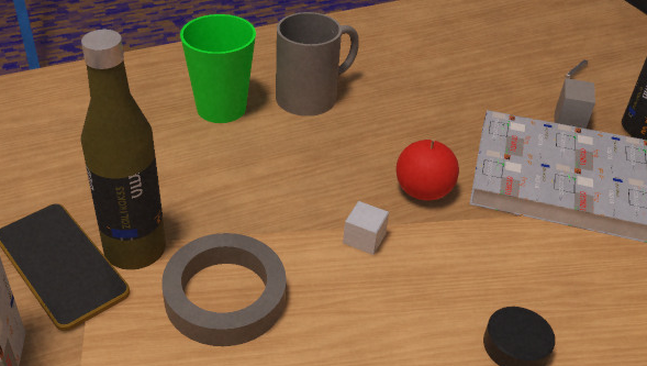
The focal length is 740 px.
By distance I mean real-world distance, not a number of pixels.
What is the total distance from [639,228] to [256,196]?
0.38 meters

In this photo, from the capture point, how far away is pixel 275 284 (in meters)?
0.65

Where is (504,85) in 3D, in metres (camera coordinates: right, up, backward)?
(0.227, 0.123, -0.946)

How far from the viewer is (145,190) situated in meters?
0.63

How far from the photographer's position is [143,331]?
634 mm

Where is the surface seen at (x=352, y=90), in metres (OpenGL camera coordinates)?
(0.035, 0.115, -0.921)

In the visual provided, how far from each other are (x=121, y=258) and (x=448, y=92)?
0.46 metres

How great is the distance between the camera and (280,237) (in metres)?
0.73

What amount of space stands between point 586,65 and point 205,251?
22.98 inches

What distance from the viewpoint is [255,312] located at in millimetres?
627

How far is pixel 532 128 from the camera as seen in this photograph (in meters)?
0.84

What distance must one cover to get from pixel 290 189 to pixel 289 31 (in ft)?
0.68

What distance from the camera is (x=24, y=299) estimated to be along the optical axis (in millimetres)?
653

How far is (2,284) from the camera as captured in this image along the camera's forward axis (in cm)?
56.5

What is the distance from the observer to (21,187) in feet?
2.49

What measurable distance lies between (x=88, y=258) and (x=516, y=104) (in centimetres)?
53.8

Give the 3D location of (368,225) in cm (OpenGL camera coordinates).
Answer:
(4.2, -4.0, -70.0)
